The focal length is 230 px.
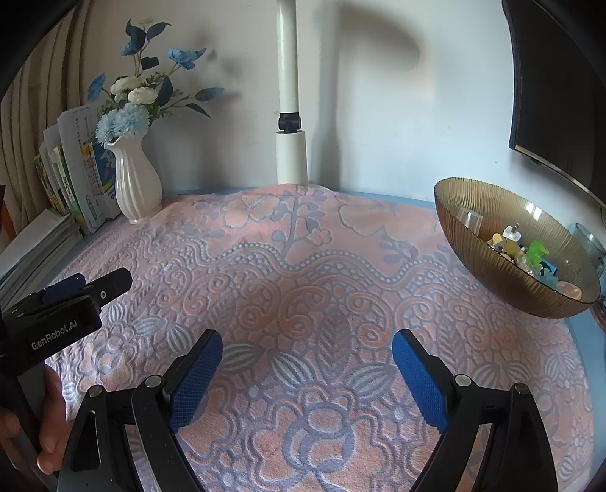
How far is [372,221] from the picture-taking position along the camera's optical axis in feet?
0.980

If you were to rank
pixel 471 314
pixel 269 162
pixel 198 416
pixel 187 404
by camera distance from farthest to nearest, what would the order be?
1. pixel 269 162
2. pixel 471 314
3. pixel 198 416
4. pixel 187 404

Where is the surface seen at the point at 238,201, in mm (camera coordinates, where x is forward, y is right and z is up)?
(336, -101, 102)

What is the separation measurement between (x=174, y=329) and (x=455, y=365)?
235 mm

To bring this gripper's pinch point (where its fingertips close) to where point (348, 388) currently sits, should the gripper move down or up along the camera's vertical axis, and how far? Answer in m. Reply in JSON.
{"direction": "down", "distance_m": 0.044}

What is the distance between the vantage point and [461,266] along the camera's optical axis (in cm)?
22.9

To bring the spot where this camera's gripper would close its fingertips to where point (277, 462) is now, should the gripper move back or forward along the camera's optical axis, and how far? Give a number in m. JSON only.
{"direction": "back", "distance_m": 0.029}

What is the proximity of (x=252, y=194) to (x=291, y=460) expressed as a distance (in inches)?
13.39

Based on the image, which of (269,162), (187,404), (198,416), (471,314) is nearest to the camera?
(187,404)

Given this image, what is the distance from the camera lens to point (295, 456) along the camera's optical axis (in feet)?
0.343

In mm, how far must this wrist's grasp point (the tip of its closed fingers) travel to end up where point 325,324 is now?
57

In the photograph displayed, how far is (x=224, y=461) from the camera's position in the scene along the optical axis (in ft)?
0.323

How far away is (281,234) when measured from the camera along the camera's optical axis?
0.277m

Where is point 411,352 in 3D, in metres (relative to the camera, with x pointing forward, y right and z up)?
(0.088, 0.046, -0.036)

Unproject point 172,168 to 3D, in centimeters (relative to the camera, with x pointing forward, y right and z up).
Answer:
(45.8, -31.6, 23.9)

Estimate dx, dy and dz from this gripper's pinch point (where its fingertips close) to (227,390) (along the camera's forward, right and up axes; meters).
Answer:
(0.009, -0.054, -0.047)

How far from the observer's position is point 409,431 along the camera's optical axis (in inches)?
4.34

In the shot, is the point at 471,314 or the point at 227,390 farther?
the point at 471,314

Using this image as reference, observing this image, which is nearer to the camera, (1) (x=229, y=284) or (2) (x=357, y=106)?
(1) (x=229, y=284)

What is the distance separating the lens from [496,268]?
0.145 m

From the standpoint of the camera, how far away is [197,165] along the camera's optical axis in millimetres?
446

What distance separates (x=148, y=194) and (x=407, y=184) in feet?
1.554

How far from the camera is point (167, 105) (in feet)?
0.953

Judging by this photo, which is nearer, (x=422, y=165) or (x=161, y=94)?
(x=161, y=94)

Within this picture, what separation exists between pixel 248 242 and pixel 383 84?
0.340 m

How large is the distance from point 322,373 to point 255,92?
444mm

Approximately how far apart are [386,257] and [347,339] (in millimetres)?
115
